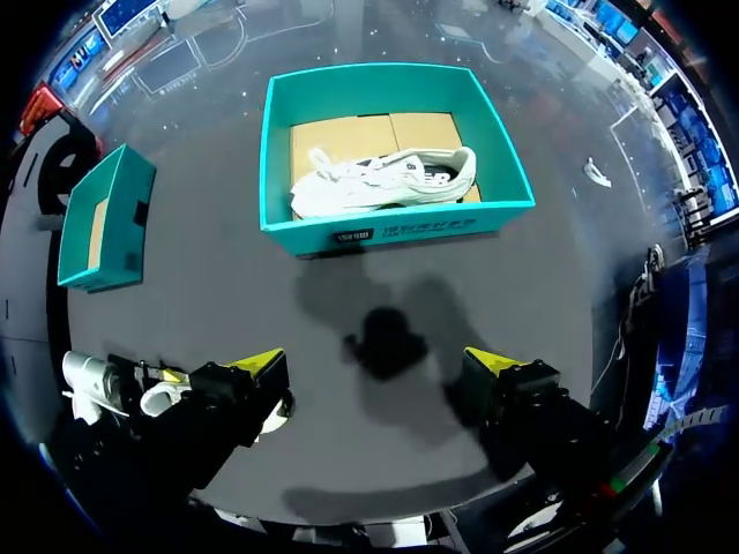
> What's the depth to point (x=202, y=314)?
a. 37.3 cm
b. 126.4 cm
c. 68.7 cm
a
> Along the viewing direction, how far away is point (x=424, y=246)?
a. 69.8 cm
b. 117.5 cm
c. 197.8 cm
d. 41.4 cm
d
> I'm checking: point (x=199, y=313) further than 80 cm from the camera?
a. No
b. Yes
a
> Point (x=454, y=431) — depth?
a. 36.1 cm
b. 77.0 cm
a
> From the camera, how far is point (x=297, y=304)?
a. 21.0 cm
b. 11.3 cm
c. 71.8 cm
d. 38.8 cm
d
